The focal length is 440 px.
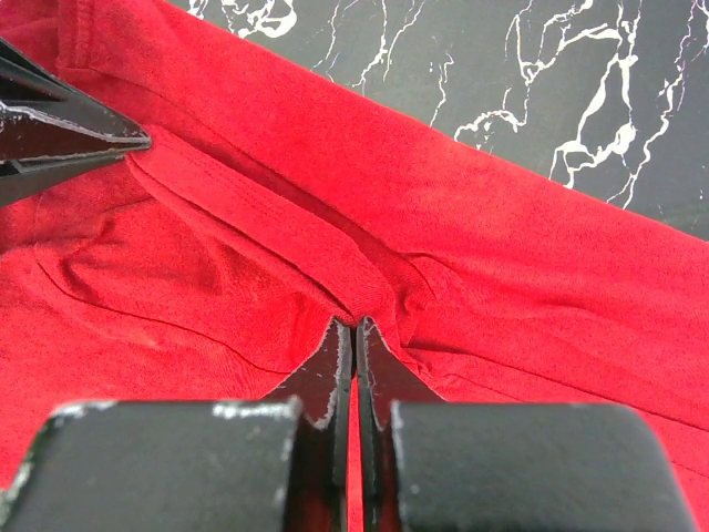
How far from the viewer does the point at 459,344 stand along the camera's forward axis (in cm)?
24.2

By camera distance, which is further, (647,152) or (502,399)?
(647,152)

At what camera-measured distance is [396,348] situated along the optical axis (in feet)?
0.737

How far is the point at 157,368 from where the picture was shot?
21.8cm

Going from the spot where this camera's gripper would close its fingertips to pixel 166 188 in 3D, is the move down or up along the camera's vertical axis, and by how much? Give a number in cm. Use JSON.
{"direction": "up", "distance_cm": 5.7}

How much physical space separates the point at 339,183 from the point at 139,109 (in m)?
0.108

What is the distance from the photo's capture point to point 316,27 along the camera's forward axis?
9.41 inches

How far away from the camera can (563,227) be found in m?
0.247

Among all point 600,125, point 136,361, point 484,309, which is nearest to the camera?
point 136,361

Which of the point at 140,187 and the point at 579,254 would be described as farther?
the point at 579,254

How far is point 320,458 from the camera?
0.049m

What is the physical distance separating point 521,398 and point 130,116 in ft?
0.844

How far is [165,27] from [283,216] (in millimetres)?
119

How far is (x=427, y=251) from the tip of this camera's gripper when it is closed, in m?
0.099

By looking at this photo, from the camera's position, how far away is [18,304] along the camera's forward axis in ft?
0.669

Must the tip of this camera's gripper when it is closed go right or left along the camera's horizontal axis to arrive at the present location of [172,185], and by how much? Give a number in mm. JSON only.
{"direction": "left", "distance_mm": 83}

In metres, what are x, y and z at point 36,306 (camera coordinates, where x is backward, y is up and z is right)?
(-0.205, -0.017, -0.154)

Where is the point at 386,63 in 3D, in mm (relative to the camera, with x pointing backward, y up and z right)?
(-244, 117, 15)

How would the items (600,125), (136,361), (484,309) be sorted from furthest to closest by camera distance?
(600,125) > (484,309) > (136,361)

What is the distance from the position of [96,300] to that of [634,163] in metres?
0.313

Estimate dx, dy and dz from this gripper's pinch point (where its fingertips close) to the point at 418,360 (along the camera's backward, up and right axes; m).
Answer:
(-0.083, -0.029, 0.033)

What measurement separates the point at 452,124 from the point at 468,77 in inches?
1.18

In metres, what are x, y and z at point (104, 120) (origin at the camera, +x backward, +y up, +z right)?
(-0.184, 0.064, -0.109)

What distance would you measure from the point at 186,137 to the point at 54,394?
14.3cm

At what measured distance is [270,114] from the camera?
22.8 cm

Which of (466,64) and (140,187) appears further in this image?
(466,64)

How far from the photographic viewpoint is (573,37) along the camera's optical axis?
26.0 cm
